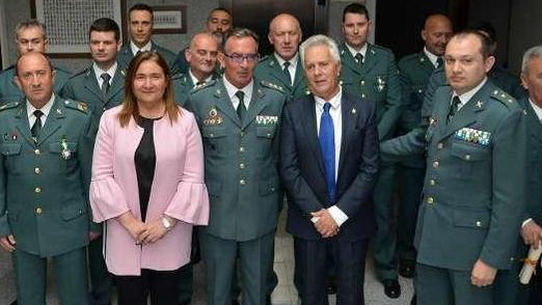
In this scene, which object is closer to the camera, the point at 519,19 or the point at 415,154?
the point at 415,154

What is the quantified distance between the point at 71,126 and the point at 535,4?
5493 mm

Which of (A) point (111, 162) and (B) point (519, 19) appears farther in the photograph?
(B) point (519, 19)

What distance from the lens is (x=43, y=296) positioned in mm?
3560

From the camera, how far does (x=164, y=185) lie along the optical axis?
126 inches

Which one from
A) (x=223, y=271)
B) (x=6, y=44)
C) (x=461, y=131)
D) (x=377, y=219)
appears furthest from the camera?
(x=6, y=44)

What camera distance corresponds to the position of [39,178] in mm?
3343

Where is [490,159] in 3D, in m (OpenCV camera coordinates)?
(0.88, 0.03, 2.92)

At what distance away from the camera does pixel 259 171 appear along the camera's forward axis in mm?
3422

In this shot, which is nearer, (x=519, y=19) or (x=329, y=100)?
(x=329, y=100)

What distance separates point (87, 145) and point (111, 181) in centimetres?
42

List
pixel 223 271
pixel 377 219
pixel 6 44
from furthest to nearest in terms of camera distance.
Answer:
pixel 6 44 > pixel 377 219 > pixel 223 271

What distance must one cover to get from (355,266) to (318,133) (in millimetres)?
669

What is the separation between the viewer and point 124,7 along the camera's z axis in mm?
6707

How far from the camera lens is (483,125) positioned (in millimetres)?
2914

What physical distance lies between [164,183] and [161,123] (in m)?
0.27

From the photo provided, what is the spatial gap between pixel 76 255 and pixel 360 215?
1421 mm

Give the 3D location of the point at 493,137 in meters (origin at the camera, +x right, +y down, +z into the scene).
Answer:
(0.87, -0.06, 2.88)

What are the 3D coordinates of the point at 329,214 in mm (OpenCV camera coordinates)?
(266, 282, 3264)

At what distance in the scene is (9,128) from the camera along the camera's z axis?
335 centimetres

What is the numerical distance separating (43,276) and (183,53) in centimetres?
205

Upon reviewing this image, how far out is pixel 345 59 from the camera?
4552 mm

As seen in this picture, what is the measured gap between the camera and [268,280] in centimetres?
437
